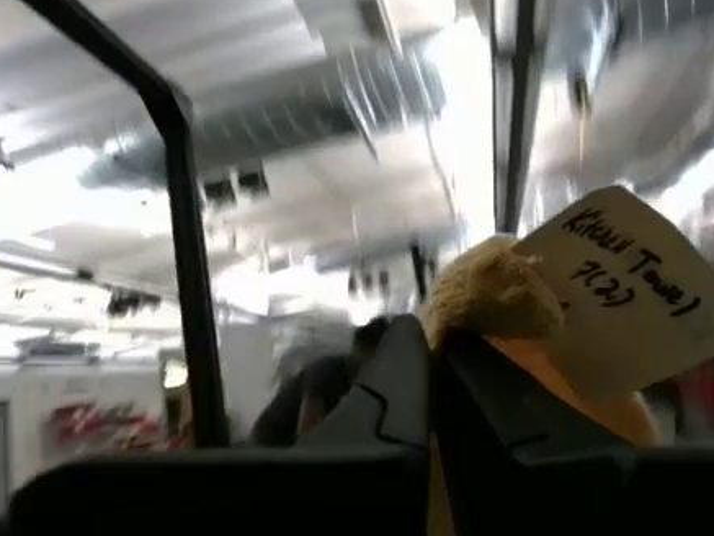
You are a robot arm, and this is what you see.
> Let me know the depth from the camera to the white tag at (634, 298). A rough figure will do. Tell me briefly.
It's 104 mm away.
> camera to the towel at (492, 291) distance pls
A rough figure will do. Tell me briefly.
It's roughly 95 mm from the lens.
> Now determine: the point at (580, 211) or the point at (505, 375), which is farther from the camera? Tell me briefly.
The point at (580, 211), it's more distant.
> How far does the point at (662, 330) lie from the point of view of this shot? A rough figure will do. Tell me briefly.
About 107 mm.
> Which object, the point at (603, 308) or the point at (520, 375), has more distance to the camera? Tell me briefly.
The point at (603, 308) is the farther one.
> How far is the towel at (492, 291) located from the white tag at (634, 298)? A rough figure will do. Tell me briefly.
The distance is about 33 mm.
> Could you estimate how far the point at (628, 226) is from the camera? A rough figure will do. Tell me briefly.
Maybe 103 mm.
